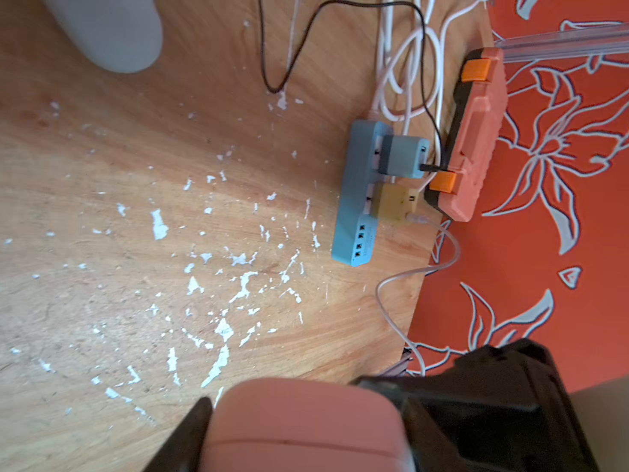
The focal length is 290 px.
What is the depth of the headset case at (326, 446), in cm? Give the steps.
Actual size ≈ 5.1 cm
Edge pixels: (203, 446), (409, 446)
Apparent size = 409 - 203 = 206 px
Distance from the camera = focal length × actual size / apparent size = 290 × 5.1 / 206 = 7.2 cm
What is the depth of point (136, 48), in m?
0.144
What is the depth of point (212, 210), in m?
0.226
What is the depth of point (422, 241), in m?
0.610
